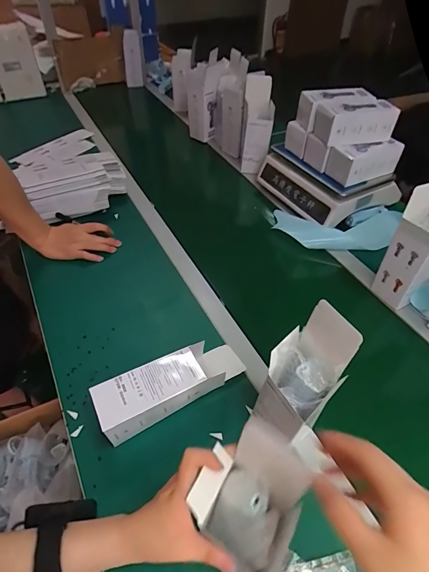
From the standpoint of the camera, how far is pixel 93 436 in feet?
1.786

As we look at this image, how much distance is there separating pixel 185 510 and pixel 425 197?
0.603 m

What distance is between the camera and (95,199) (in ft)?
2.855

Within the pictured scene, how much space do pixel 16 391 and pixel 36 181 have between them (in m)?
0.850

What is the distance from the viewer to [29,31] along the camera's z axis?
4.670ft

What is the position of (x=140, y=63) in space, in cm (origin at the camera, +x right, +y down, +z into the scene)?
(-29.9, -89.6, 141.2)

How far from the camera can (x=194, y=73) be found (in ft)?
3.883

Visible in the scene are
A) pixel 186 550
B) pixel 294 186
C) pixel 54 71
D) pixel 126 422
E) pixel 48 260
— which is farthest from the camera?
pixel 54 71

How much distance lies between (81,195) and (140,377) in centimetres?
53.2

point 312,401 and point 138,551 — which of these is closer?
point 138,551

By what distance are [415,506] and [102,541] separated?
11.06 inches

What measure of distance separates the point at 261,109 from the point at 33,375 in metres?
1.279

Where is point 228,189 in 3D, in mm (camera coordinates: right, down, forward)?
(51, -338, 1229)

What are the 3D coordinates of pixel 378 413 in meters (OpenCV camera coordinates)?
(0.407, 0.315, 0.869)

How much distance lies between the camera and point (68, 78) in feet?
4.585

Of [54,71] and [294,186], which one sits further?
[54,71]

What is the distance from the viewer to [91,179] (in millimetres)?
854

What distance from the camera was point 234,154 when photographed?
113.8 centimetres

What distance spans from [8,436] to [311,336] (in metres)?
0.950

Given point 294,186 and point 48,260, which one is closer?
point 48,260

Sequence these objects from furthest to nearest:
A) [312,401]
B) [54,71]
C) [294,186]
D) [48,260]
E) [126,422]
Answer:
1. [54,71]
2. [294,186]
3. [48,260]
4. [126,422]
5. [312,401]

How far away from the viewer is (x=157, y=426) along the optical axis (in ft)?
1.815

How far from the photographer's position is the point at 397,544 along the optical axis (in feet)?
0.658
